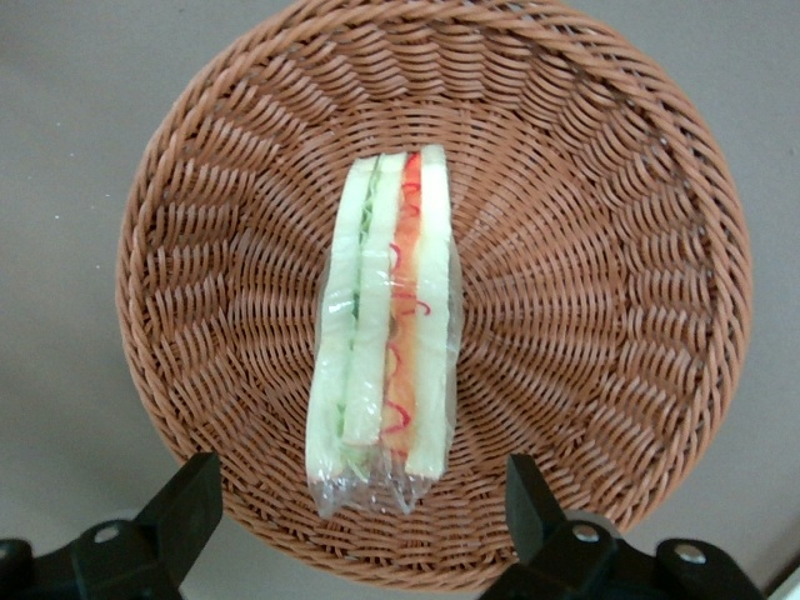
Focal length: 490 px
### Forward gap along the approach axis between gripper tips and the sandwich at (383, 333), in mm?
19 mm

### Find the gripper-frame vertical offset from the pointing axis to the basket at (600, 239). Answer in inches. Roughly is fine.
Up by 3 in

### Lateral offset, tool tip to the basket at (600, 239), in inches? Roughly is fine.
Right by 4 in

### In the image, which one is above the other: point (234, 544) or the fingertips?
The fingertips

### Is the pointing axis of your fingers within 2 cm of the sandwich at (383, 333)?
No

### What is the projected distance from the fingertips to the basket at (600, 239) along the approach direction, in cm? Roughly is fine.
10 cm

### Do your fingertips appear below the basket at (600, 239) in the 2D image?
Yes

